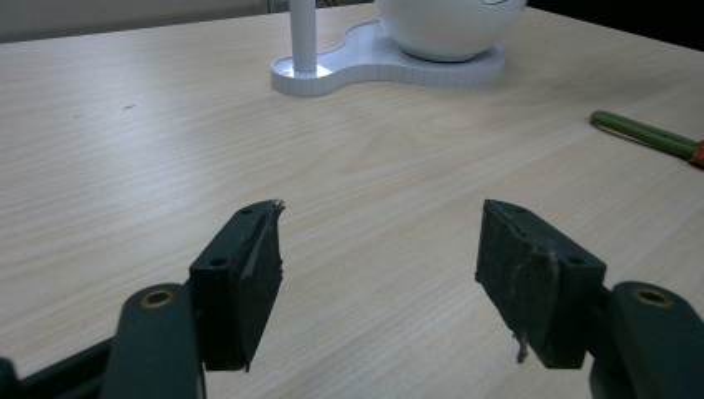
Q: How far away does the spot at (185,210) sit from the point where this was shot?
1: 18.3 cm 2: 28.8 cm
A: 1
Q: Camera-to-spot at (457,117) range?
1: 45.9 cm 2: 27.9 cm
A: 2
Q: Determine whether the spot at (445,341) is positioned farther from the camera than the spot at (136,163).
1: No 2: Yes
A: 1
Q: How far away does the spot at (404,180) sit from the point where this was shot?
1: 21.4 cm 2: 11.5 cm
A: 1
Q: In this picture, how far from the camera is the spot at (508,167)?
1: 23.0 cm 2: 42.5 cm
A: 1
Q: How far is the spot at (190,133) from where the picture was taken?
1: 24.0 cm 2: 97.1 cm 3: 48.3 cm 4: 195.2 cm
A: 1
